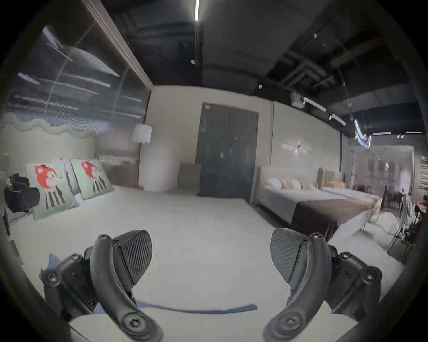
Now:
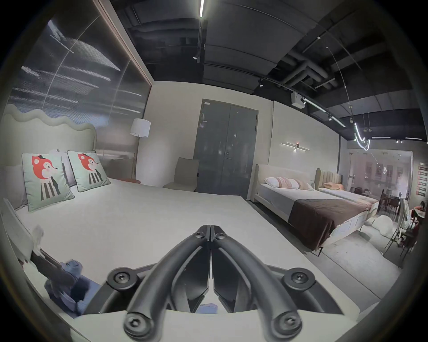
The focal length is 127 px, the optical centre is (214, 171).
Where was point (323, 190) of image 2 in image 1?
[325, 190]
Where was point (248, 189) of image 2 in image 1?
[250, 192]
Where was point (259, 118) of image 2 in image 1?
[259, 119]
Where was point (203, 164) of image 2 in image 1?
[205, 167]
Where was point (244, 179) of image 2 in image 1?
[247, 182]
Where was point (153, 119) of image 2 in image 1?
[154, 124]
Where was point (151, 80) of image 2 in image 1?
[151, 85]
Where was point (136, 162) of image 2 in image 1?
[138, 168]
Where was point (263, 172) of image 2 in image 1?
[265, 174]
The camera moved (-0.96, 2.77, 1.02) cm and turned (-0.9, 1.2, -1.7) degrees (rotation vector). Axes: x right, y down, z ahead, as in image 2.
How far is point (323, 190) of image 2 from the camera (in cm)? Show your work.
Match in image 1: (325, 190)
Lens distortion: too large to triangulate
Depth ≈ 293.7 cm
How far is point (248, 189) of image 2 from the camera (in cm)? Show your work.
Match in image 1: (250, 192)
Lens distortion: small
Corrected for the turn = (250, 192) rotated by (0.9, -1.2, 1.7) degrees = (246, 191)
Parallax in x = 246 − 248 = -2 px, too small to triangulate
Depth ≈ 312.8 cm
